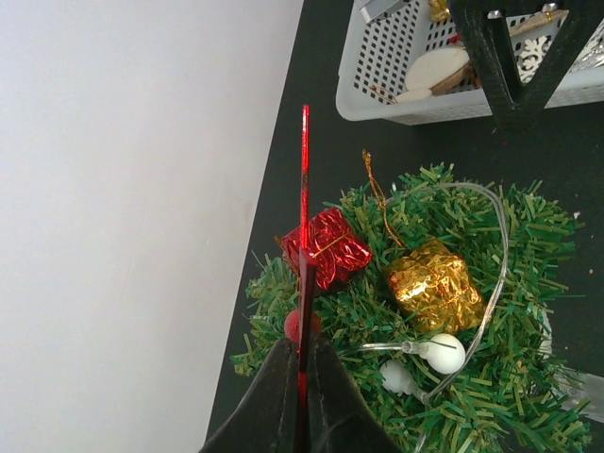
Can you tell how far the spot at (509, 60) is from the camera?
7.6 in.
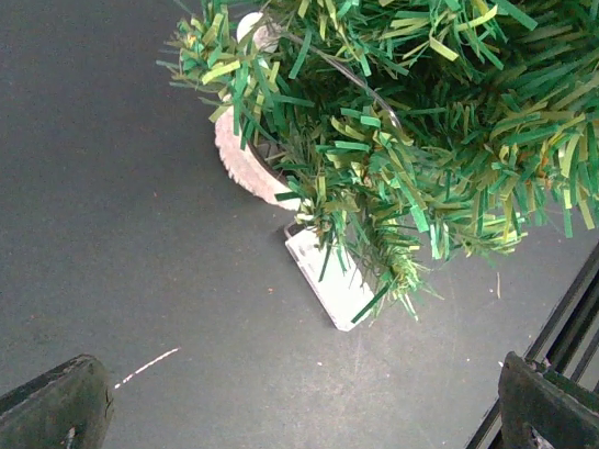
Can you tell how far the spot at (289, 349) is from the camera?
11.7 in.
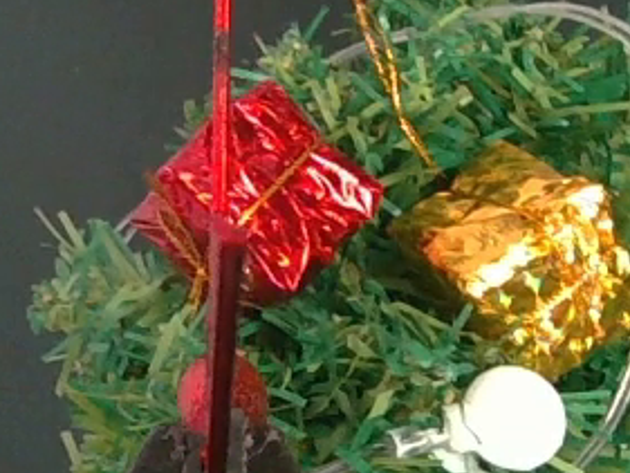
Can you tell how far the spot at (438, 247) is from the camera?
6.4 in.
